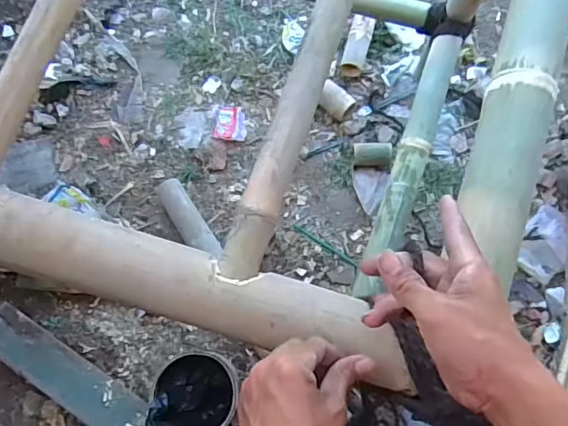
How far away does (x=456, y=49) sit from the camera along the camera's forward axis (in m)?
1.219

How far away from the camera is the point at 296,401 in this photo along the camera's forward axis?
38.1 cm

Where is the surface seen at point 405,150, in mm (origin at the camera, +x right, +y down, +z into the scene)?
(267, -140, 1149)

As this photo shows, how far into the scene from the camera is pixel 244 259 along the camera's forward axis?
493 mm

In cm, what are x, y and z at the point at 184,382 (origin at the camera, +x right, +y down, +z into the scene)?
(-22.2, 37.4, 110.9)

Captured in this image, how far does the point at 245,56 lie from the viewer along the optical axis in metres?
1.483

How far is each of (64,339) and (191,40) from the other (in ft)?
2.975

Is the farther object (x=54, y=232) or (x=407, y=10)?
(x=407, y=10)

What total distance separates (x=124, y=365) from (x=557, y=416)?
3.719 feet

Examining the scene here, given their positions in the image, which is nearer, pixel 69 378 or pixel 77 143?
pixel 69 378

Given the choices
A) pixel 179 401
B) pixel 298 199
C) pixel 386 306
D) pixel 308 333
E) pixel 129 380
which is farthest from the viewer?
pixel 298 199

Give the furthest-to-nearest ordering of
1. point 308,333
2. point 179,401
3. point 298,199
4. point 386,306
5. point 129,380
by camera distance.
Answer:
point 298,199, point 129,380, point 179,401, point 308,333, point 386,306

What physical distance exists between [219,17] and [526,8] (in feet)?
3.659

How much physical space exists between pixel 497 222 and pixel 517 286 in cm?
97.6

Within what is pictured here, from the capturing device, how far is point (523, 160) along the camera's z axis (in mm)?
501

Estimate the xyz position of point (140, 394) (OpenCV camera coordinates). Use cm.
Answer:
(-35.0, 43.7, 121.2)

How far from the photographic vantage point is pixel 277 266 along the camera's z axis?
4.404 feet

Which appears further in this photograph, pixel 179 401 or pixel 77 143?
pixel 77 143

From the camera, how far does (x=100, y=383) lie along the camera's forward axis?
118.1 cm

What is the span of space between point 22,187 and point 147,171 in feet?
1.110

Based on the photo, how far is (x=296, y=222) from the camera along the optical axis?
1.376 meters

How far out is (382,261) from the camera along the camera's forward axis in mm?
384

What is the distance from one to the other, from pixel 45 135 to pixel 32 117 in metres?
0.065
